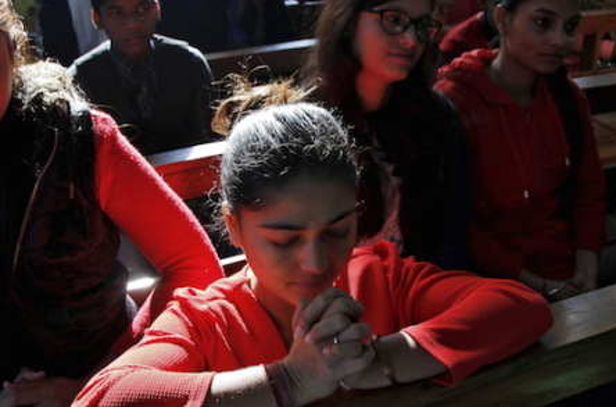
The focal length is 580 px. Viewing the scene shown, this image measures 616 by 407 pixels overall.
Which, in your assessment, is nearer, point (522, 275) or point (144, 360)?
point (144, 360)

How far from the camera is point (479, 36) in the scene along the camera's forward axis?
293 cm

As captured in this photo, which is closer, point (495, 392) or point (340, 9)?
point (495, 392)

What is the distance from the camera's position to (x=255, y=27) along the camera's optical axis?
3.35 m

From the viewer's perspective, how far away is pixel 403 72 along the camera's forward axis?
165 cm

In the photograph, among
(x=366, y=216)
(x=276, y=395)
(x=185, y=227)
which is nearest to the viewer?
(x=276, y=395)

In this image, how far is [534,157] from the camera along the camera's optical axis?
194 cm

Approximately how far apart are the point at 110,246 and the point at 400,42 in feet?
3.09

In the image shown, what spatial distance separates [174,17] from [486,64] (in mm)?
1922

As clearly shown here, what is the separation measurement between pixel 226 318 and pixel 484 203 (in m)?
1.17

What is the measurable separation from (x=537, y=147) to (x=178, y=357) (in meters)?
1.46

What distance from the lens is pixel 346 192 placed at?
3.42 ft

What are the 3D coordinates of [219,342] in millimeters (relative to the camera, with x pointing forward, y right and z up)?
(1056, -162, -254)

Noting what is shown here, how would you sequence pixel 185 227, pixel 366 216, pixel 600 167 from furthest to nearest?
1. pixel 600 167
2. pixel 366 216
3. pixel 185 227

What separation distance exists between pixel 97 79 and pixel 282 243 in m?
1.52

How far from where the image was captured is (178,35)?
128 inches

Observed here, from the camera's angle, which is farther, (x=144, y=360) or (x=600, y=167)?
(x=600, y=167)

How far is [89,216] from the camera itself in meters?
1.25

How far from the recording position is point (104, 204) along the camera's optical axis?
129cm

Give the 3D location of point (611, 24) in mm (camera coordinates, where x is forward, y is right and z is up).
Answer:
(3592, 1845, 1092)

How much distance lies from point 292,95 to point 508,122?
2.70ft

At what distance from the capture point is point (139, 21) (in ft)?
7.25

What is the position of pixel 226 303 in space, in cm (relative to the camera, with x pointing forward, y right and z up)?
(111, -16, -19)
